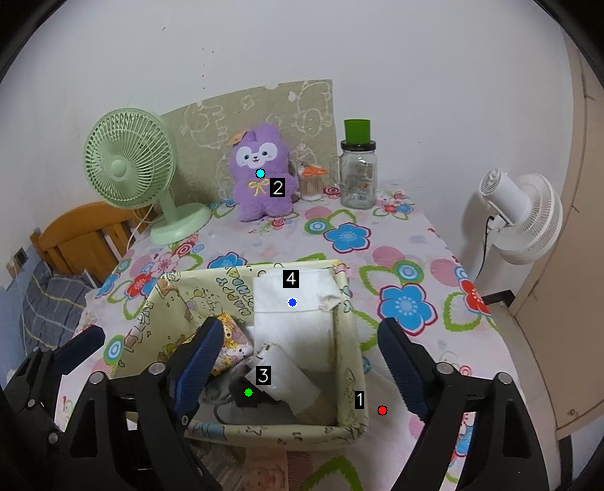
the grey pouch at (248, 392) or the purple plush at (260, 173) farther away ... The purple plush.
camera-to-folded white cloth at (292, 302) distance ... 19 centimetres.
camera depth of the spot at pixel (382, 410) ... 18 centimetres.
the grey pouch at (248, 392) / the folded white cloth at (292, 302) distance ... 9 centimetres.
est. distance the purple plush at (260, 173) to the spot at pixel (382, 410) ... 46 centimetres.
